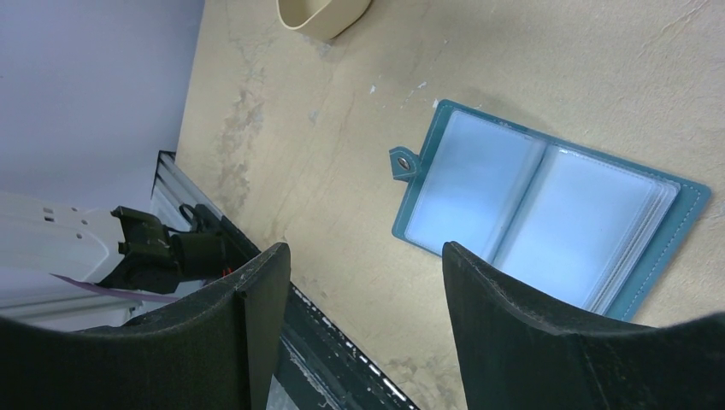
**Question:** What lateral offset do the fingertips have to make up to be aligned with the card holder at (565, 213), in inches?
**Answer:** 4.6 inches right.

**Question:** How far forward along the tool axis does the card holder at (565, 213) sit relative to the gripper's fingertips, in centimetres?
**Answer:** 5.4 centimetres.

